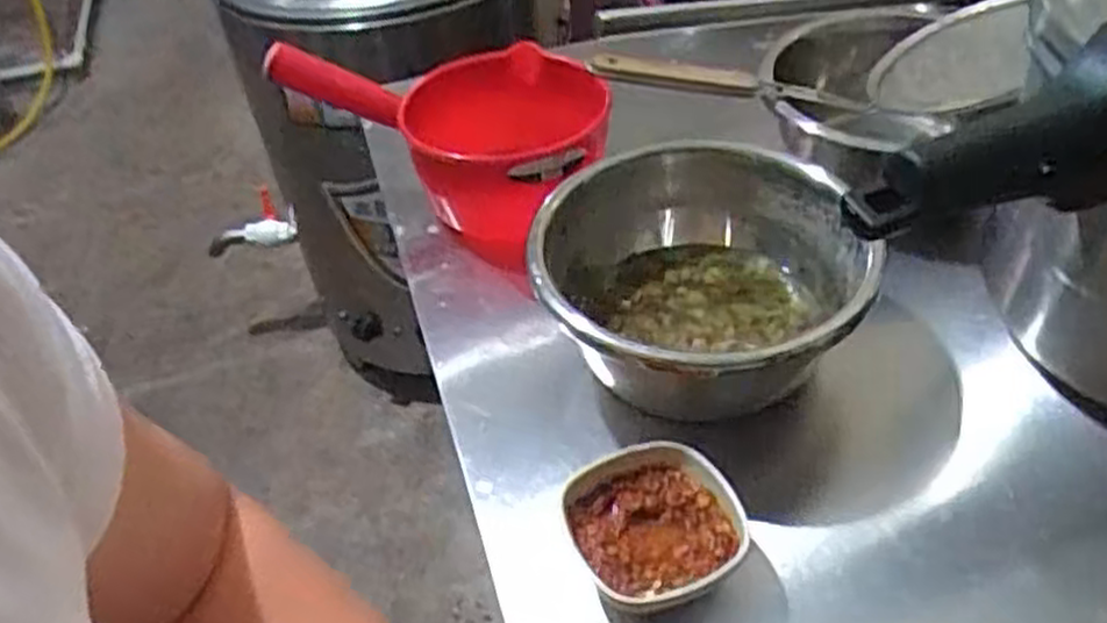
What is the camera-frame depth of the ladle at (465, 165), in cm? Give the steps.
Edge pixels: (263, 60), (524, 265)
Actual size across the line of sight ≈ 30.5 cm
Size in pixels = √((524 − 263)² + (265 − 60)²) = 332 px
Focal length ≈ 900 px
Depth = focal length × actual size / size in pixels = 900 × 30.5 / 332 = 82.7 cm
